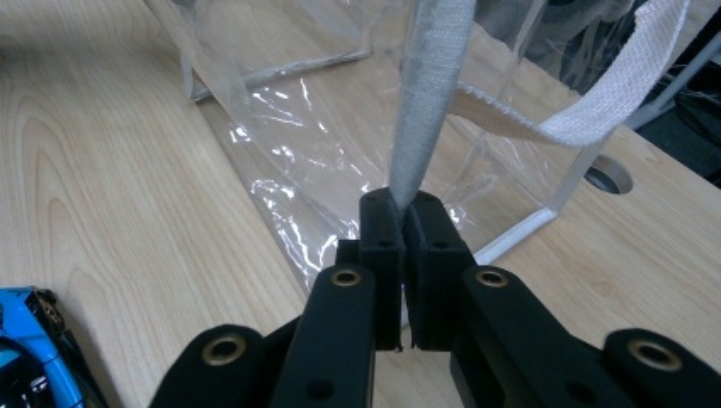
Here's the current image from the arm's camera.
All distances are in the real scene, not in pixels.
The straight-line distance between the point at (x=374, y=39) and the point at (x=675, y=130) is 159.6 centimeters.
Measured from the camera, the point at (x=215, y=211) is 25.0 centimeters away.
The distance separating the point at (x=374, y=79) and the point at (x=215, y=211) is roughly 20.8 centimeters.
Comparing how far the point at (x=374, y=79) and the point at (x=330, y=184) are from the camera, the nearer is the point at (x=330, y=184).
